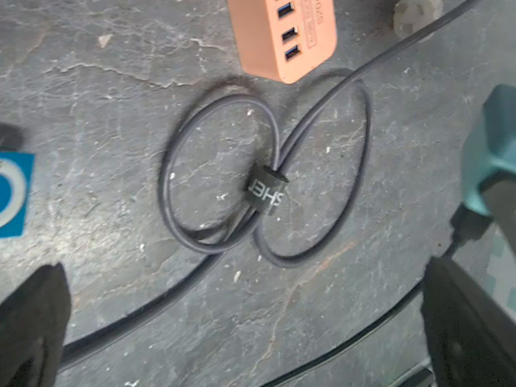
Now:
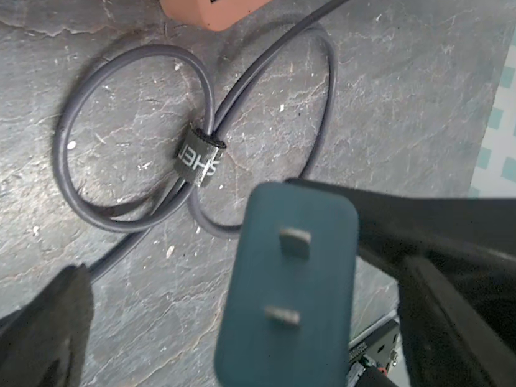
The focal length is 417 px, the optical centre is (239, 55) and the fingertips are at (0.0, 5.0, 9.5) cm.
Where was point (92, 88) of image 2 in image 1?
[190, 129]
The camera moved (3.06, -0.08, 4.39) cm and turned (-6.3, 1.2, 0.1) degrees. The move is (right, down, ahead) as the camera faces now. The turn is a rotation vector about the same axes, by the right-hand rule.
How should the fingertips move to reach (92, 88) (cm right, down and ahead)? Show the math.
Same point in image 1: (190, 129)
Lens distortion: small
With the camera's turn undone = (190, 129) rotated by (6.3, -1.2, -0.1) degrees = (182, 83)
Disparity in x = 182 − 92 = 90 px
Pixels from centre = 182 − 239 = -57 px
Depth = (focal length × move right − pixels from centre × move ahead) / disparity = (417 × 3.06 − (-57) × 4.39) / 90 = (1276.02 − (-250.23)) / 90 = 1526.25 / 90 = 17.0 cm
Right of the camera = (x − centre x) × depth / focal length = (92 − 239) × 17.0 / 417 = -6.0 cm
Down from the camera = (y − centre y) × depth / focal length = (88 − 55) × 17.0 / 417 = 1.3 cm
Offset = (right, down, depth) − fingertips = (-6.0, 1.3, 17.0) − (0.0, 5.0, 9.5) = (-6.0, -3.7, 7.5) cm
Is that point where the fingertips would close? no
